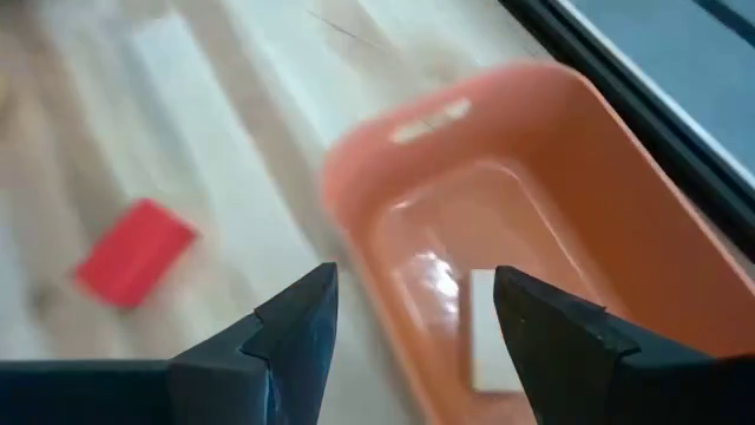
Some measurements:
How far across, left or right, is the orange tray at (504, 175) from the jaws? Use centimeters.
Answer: right: 7.1 centimeters
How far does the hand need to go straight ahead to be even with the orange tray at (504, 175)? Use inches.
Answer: about 6.0 inches
